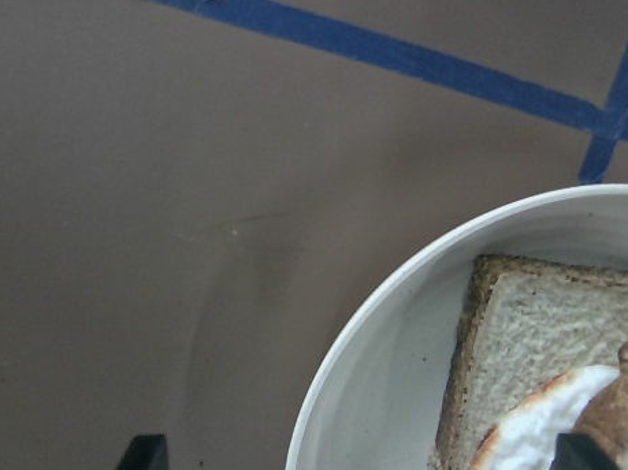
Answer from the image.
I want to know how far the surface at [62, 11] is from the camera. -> 17.7 cm or so.
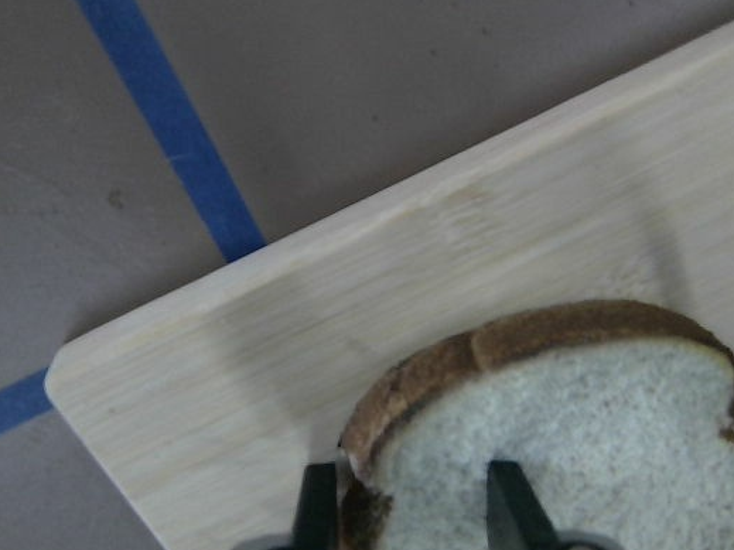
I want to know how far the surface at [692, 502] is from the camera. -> 16.0 cm or so.
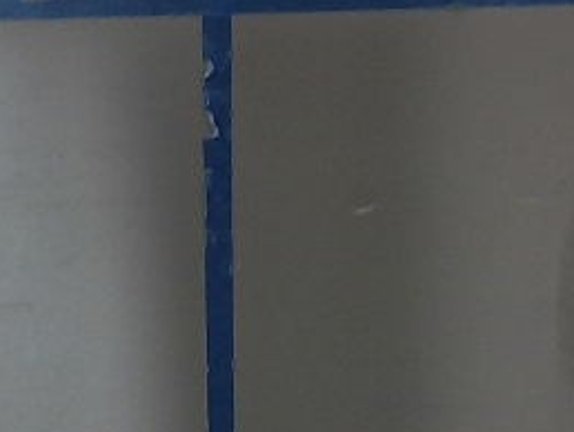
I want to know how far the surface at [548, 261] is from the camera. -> 37.2 cm or so.
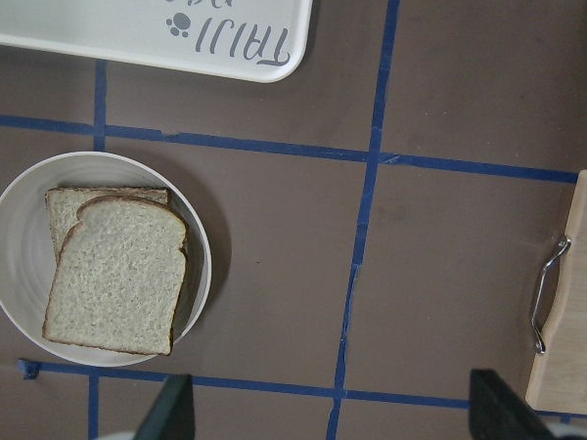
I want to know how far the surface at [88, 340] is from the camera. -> 39.0 cm or so.
